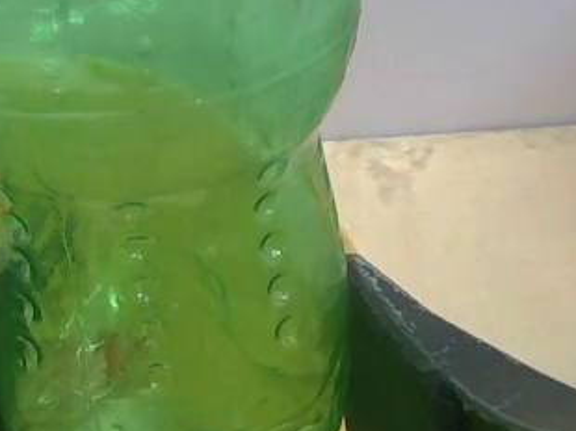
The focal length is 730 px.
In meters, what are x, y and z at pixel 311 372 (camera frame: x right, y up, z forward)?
(0.003, -0.023, 0.110)

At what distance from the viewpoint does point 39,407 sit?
10.2 cm

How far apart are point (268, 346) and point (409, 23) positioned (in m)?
0.411

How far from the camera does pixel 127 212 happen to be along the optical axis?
0.287 ft

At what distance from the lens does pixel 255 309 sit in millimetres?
100

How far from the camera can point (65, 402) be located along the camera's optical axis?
10.0 cm

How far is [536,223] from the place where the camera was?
61.8 centimetres

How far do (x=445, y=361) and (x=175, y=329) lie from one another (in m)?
0.034

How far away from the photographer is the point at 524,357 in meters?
0.560

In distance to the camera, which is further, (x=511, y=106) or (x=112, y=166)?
(x=511, y=106)

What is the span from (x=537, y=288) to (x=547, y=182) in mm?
104

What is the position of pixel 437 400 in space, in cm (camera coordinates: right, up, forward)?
(1.7, -2.1, 8.6)

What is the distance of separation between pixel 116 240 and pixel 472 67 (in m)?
0.501

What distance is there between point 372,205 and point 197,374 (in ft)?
1.587

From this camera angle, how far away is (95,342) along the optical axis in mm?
95

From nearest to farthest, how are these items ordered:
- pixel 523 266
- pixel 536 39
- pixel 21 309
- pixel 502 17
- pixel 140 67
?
pixel 140 67
pixel 21 309
pixel 502 17
pixel 536 39
pixel 523 266

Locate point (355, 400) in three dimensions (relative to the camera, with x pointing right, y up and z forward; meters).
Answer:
(0.011, -0.032, 0.130)

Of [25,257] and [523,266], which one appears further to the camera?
[523,266]

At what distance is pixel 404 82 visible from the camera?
544 millimetres

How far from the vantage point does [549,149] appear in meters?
0.660

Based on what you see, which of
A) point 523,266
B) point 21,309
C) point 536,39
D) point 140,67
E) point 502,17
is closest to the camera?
point 140,67

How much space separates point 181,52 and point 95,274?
3.1 cm

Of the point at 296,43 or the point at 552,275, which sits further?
the point at 552,275
